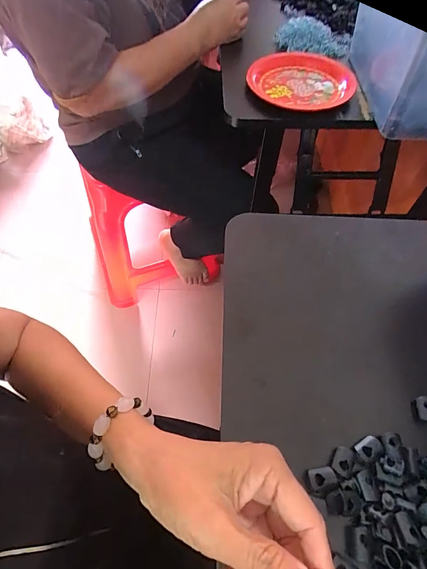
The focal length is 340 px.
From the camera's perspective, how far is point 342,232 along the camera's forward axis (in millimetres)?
381

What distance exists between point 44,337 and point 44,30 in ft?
1.325

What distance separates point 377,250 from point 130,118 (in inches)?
19.19

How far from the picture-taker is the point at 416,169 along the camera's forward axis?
0.633 meters

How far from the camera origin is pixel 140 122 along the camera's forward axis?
64.4 centimetres

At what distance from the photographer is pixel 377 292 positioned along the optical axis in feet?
1.154

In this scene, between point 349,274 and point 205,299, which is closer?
point 349,274

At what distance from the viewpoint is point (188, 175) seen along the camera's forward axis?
0.755 meters

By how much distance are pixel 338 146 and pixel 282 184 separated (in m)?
0.247

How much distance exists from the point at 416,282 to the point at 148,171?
559 millimetres

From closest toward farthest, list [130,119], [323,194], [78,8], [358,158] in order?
1. [78,8]
2. [130,119]
3. [323,194]
4. [358,158]

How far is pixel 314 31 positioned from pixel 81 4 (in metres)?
0.370

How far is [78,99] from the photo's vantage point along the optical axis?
532 mm

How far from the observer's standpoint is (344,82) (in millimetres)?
507

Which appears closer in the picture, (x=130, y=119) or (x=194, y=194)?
(x=130, y=119)

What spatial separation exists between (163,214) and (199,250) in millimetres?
446

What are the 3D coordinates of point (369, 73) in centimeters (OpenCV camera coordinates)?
(25.0, -33.8, 54.2)

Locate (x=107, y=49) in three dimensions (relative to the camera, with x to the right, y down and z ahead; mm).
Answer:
(-158, -353, 508)

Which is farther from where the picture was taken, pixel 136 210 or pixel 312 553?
pixel 136 210

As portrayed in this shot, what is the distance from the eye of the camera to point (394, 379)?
0.301 meters

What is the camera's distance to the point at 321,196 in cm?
69.5

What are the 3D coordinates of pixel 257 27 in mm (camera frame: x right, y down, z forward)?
(92, -534, 703)

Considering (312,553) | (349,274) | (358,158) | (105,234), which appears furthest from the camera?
(358,158)
